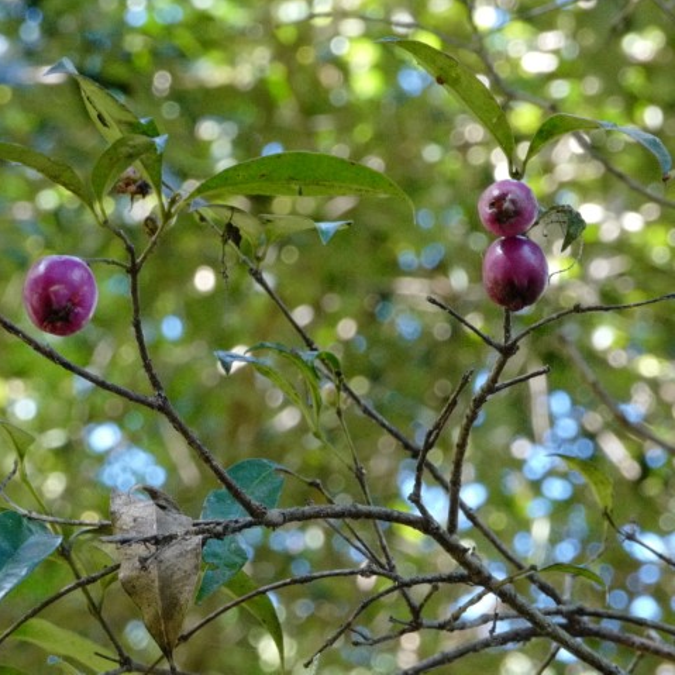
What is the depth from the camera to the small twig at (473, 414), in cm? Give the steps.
Edges: (458, 315), (451, 535)
Physical size across the line of sight ≈ 8.3 cm
Size in pixels = √((458 − 451)² + (535 − 315)²) = 220 px
Focal length ≈ 2370 px
Distance = focal length × physical size / size in pixels = 2370 × 8.3 / 220 = 89.4 cm
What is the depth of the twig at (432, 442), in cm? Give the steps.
Edges: (469, 370), (454, 511)
Physical size across the line of sight ≈ 5.3 cm
Size in pixels = √((469 − 454)² + (511 − 370)²) = 142 px
Distance = focal length × physical size / size in pixels = 2370 × 5.3 / 142 = 88.5 cm
